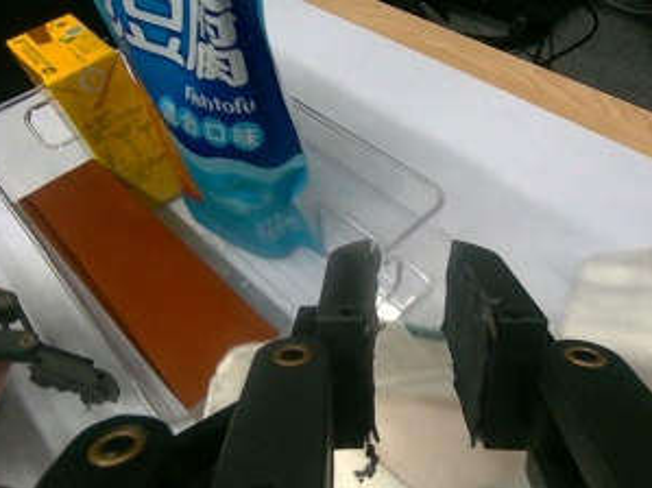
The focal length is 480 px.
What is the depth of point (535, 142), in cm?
35.6
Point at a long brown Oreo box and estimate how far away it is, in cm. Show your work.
Position in the image: (186, 319)
Edge pixels: (104, 305), (180, 240)
Span in the image = √((180 - 104)² + (305 - 240)²) = 100 px
Physical span ≈ 4.7 cm
Distance from the camera = focal length × physical span / span in the image = 480 × 4.7 / 100 = 22.6 cm
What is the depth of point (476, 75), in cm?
44.3
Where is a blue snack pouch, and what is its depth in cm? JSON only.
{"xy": [192, 42], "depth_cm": 19.7}
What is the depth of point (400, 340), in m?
0.151
